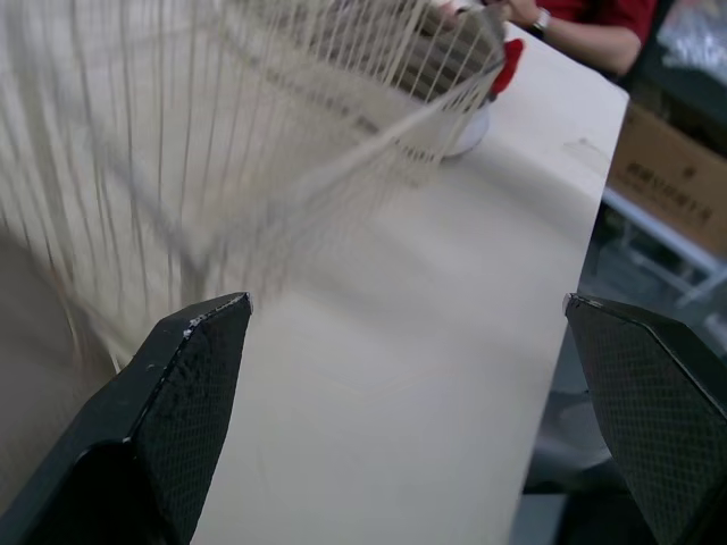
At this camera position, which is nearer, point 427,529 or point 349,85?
point 427,529

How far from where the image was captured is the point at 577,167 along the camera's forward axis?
44.8cm

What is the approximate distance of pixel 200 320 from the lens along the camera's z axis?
75 millimetres

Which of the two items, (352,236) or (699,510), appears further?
(352,236)

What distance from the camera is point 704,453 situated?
0.201ft

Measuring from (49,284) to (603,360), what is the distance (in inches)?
8.14

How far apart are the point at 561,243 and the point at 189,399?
0.34 meters

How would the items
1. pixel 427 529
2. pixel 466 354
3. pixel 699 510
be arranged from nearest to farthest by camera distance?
1. pixel 699 510
2. pixel 427 529
3. pixel 466 354

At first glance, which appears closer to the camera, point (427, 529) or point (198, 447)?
point (198, 447)

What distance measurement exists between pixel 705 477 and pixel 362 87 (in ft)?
1.05

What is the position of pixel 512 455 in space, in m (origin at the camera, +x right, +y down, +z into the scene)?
(0.071, 0.089, 0.215)

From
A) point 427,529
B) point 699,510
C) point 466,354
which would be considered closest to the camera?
point 699,510

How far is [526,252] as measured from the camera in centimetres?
32.4

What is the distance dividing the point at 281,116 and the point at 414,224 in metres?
0.12

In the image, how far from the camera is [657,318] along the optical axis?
77 millimetres

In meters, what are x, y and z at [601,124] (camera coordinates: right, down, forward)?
(0.291, -0.182, 0.548)

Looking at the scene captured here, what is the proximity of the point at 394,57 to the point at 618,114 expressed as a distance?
1.362 feet

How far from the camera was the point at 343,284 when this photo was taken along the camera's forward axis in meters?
0.24

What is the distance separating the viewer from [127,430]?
0.06 meters

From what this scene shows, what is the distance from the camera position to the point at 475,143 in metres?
0.39

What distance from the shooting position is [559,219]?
1.213 ft

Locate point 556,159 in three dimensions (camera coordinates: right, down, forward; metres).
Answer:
(0.187, -0.111, 0.439)

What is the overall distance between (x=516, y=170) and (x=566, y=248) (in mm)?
86
